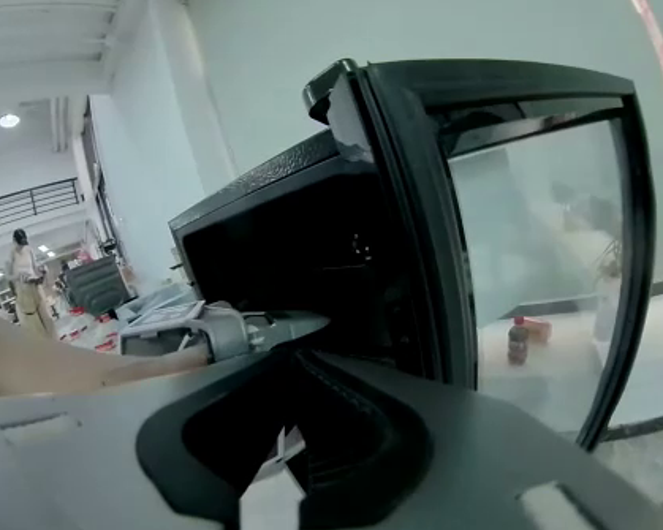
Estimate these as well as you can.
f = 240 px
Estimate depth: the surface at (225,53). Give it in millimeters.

857mm

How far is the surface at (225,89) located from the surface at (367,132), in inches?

52.7in

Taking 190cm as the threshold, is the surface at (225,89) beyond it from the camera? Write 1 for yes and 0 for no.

0

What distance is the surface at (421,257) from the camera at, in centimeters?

9.4cm

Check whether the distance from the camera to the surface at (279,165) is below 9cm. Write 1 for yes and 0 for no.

0

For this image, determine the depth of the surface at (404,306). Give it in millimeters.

111mm

